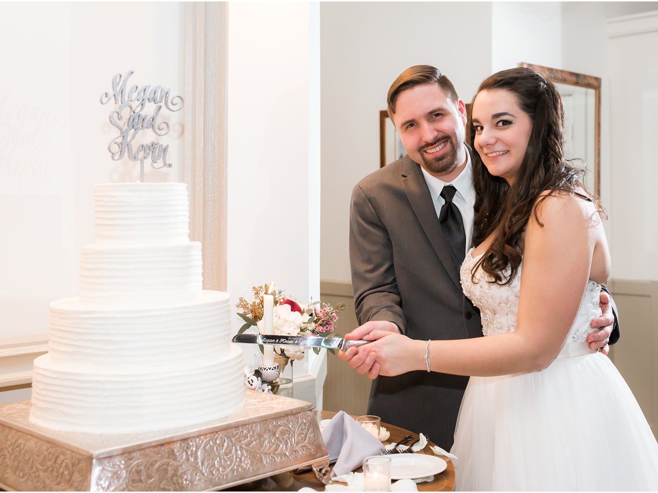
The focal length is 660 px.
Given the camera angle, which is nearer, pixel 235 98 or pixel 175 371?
pixel 175 371

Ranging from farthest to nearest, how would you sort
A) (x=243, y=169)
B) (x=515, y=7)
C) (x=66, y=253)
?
(x=515, y=7) → (x=243, y=169) → (x=66, y=253)

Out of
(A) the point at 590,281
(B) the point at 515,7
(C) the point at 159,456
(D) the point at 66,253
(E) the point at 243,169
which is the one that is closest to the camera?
(C) the point at 159,456

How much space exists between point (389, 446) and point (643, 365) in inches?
160

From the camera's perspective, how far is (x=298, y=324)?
2.27 meters

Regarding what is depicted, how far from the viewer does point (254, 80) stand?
9.50 ft

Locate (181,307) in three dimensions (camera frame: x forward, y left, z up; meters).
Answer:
(1.56, 0.35, -0.15)

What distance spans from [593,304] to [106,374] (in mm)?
1474

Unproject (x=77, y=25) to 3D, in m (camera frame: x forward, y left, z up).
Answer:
(2.47, 0.94, 0.83)

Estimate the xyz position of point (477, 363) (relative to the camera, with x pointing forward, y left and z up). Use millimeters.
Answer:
(1970, -441, -349)

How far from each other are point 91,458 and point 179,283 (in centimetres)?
46

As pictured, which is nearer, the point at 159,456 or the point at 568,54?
the point at 159,456

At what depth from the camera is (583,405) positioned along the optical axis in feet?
6.51

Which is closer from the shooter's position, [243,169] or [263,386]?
[263,386]

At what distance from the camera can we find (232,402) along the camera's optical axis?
1.64 metres

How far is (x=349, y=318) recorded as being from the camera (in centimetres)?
530

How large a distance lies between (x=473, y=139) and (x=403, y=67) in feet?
8.91

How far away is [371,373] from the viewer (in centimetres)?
220

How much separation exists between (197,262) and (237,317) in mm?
1254

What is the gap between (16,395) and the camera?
7.66 feet

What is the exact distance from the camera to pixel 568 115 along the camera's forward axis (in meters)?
5.11

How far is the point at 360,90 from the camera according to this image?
514 centimetres

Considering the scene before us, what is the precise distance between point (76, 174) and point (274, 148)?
2.89 ft
